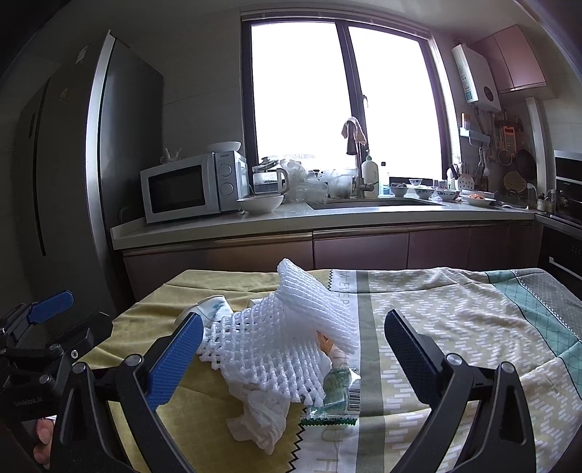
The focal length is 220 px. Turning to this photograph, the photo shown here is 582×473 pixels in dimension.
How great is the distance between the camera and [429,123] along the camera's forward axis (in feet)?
3.984

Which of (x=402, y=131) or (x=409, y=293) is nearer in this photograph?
(x=409, y=293)

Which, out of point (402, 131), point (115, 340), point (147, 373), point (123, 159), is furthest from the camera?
point (402, 131)

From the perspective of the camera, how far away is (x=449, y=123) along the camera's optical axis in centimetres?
115.8

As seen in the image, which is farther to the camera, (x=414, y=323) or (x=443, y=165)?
(x=443, y=165)

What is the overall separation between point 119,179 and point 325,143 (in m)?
1.145

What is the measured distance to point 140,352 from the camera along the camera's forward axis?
9.30 inches

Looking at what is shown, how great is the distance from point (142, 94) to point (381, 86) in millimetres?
1478

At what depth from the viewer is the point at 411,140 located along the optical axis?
1.261m

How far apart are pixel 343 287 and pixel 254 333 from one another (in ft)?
0.816

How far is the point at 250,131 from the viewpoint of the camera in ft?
3.901

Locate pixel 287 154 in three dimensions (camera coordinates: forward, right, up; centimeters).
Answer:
(126.4, -3.1, 59.5)

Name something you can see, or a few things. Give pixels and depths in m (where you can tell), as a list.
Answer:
- green wrapper (334, 404): 0.152 m
- microwave (192, 190): 0.820 m
- tall fridge (73, 174)
- crumpled tissue (260, 418): 0.135 m
- bowl (260, 203): 0.804 m
- kitchen counter (327, 218): 0.680 m

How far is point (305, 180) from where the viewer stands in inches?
45.79

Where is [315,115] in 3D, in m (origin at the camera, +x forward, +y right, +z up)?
(1.196, 0.142, 0.845)

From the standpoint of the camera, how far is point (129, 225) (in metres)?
0.756

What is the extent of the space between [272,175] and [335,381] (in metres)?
1.097

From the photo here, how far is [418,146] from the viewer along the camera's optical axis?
1.271 meters
